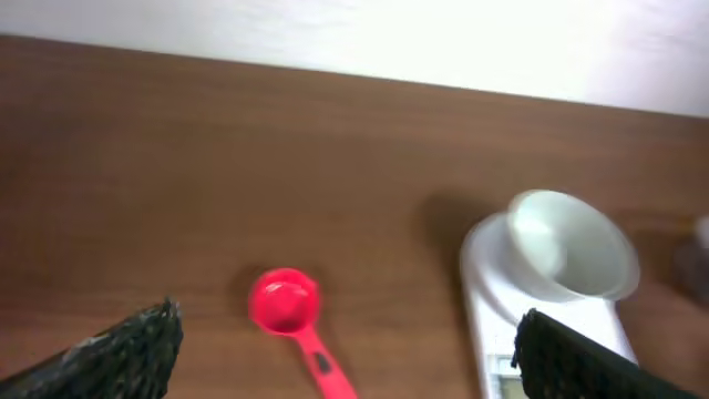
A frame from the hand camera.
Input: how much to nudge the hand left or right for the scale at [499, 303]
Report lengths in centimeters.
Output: 14cm right
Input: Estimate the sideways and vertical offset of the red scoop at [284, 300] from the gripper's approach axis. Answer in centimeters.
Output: 7cm left / 16cm down
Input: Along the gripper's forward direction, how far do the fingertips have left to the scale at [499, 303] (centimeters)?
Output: about 20cm
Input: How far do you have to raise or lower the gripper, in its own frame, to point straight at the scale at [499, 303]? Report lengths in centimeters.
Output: 17cm down
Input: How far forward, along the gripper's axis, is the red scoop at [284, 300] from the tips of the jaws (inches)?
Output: about 8in
